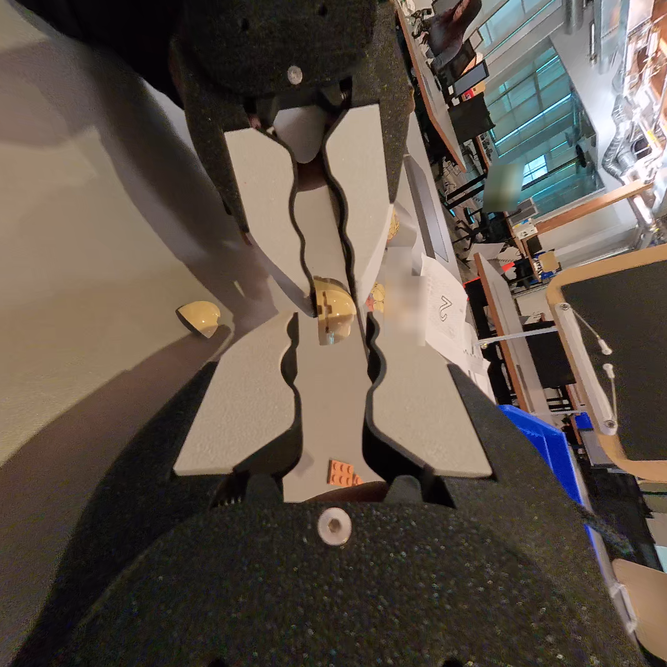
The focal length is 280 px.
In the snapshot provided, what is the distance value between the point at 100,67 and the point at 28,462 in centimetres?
21.7

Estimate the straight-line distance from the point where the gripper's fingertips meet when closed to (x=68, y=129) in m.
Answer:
0.17

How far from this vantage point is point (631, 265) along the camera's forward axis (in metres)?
0.46

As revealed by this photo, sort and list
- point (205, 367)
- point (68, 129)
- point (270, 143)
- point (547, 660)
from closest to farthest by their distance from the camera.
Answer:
point (547, 660) → point (205, 367) → point (270, 143) → point (68, 129)

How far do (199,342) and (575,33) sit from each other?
8340mm

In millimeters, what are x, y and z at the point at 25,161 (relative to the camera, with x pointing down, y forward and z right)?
(-79, 128, -141)

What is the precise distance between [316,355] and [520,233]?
4.73 metres

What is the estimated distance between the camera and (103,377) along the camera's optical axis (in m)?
0.13

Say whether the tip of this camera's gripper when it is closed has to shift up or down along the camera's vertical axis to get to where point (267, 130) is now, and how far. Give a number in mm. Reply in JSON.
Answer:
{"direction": "up", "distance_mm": 87}

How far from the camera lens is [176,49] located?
0.11 metres

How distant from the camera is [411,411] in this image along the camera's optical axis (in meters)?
0.08

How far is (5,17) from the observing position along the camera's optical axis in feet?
0.46

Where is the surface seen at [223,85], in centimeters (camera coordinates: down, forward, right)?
(-9.8, 11.1, -4.4)

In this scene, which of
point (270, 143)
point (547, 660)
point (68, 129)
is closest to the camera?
point (547, 660)

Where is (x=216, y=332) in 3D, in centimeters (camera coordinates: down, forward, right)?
(-0.1, 17.3, -7.2)

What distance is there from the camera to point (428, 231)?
22.71 inches

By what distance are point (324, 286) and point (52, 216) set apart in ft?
0.43

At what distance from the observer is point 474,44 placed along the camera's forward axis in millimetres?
4559

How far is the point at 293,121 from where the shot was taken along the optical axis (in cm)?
13.7

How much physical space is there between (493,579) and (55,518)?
0.15 meters

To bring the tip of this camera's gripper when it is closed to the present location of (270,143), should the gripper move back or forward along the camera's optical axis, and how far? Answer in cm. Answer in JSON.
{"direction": "back", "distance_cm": 2.2}

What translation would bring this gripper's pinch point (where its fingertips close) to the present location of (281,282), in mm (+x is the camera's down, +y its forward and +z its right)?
(-17, 3, -27)

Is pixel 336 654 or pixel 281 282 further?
pixel 281 282

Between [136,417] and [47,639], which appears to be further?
[136,417]

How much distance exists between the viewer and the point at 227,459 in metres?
0.06

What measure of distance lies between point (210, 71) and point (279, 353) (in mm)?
113

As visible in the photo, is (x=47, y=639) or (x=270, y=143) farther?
(x=270, y=143)
